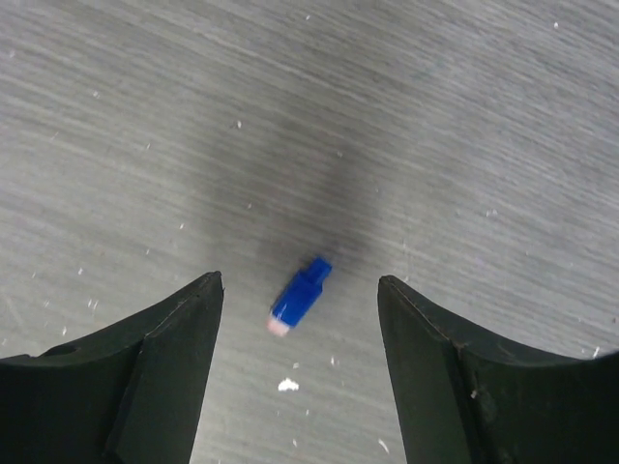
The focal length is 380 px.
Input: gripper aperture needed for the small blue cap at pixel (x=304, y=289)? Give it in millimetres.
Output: around 14 mm
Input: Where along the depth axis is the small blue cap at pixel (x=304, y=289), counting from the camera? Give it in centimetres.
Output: around 17.1 cm
